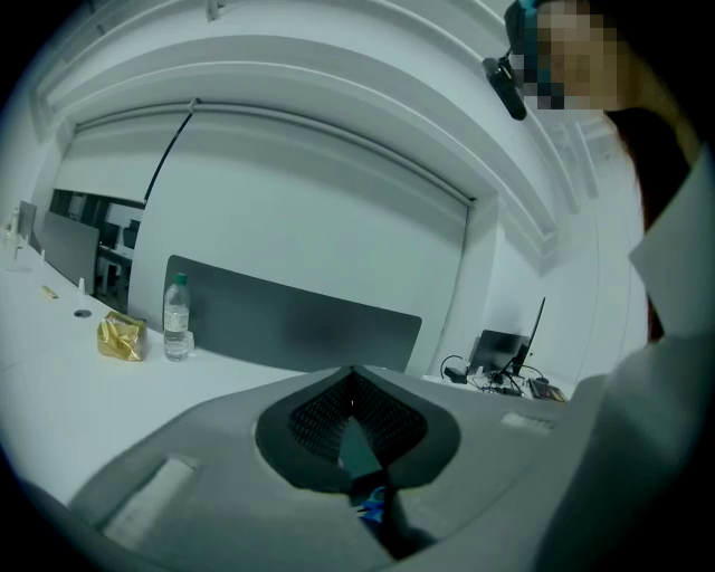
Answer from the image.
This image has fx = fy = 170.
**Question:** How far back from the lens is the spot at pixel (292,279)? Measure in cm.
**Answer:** Approximately 69.5 cm.

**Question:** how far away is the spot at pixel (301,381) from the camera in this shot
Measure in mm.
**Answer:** I'd estimate 84 mm.

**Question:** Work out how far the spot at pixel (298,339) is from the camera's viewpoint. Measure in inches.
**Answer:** That's 17.8 in.

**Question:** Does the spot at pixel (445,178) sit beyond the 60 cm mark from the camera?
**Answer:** Yes

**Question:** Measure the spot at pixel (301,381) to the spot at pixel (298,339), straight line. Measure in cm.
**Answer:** roughly 40.4 cm

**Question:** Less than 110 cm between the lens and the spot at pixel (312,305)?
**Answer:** Yes

